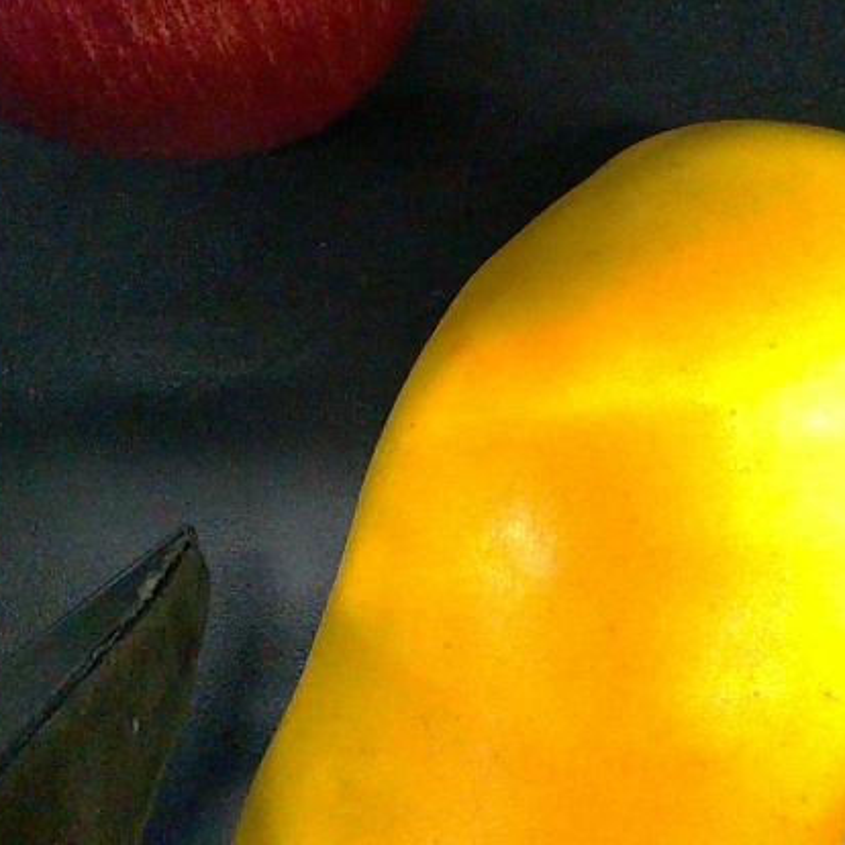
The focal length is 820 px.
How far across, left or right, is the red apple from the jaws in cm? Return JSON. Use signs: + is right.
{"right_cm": -3.9}
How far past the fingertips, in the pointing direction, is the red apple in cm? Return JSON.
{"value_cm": 0.7}
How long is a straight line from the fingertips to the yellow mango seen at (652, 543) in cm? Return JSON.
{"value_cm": 3.1}
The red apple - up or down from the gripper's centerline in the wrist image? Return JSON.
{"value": "up"}
